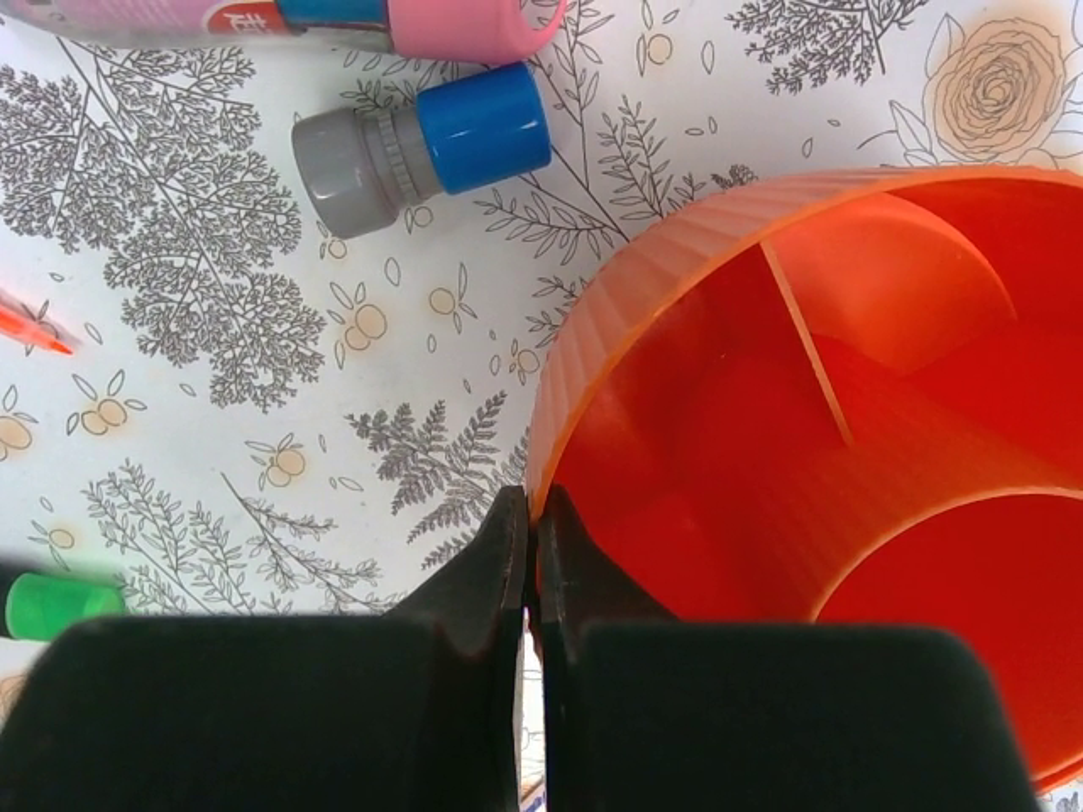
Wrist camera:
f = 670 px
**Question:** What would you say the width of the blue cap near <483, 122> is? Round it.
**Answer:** approximately 3 cm

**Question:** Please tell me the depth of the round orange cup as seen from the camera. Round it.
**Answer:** approximately 17 cm

